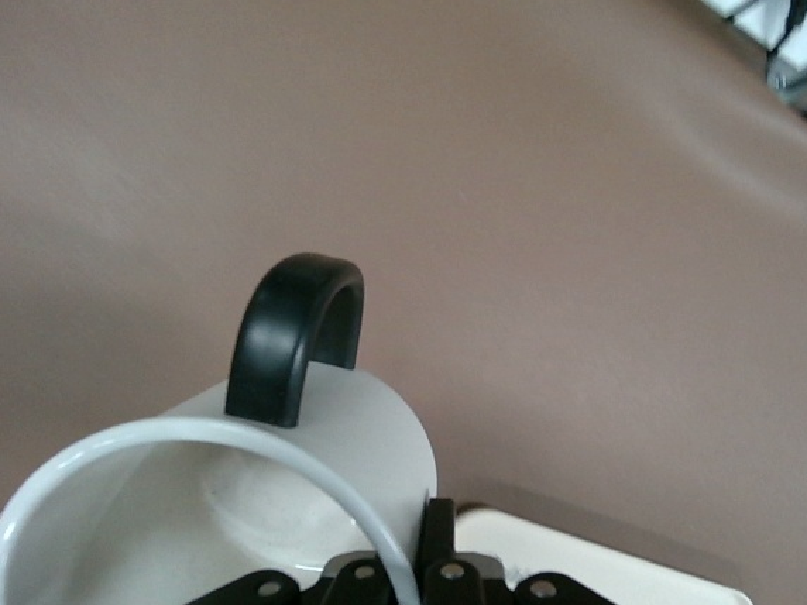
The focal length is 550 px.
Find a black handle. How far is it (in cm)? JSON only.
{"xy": [305, 309], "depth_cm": 10.7}
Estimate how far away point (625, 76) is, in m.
0.428
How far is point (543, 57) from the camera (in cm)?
41.0
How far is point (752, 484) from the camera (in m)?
0.481
